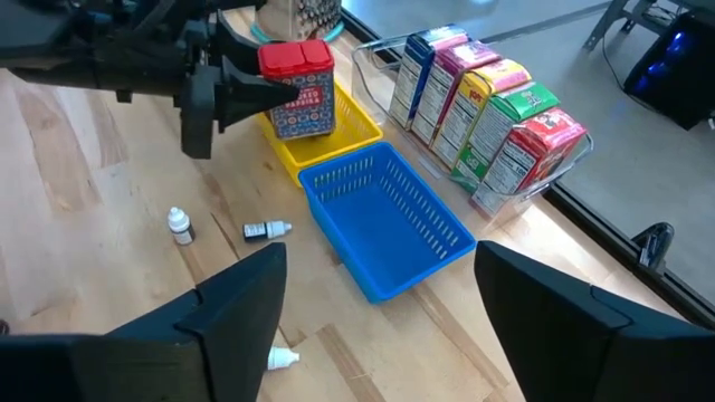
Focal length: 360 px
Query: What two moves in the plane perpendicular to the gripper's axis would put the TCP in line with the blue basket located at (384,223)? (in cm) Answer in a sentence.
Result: Move the gripper 2.0 cm to the right and 11.1 cm down.
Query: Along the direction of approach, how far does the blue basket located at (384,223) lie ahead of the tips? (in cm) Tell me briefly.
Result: Still 27.3 cm.
